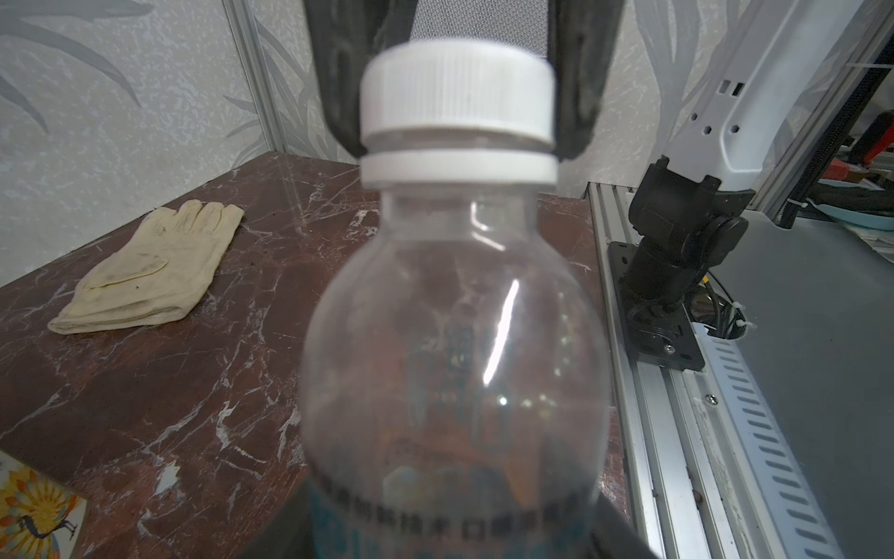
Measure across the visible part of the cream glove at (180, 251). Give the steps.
Physical span ≈ 23.0 cm
Edges: (99, 330), (228, 206)
Apparent span = √((228 − 99)² + (330 − 206)²) = 179 px
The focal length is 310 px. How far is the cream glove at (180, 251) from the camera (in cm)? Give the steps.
Depth = focal length × physical span / apparent span = 310 × 23.0 / 179 = 39.8 cm
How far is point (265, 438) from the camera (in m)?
0.260
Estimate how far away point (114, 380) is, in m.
0.295
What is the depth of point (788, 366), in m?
0.329
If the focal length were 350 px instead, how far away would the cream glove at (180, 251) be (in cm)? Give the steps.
Depth = focal length × physical span / apparent span = 350 × 23.0 / 179 = 45.0 cm
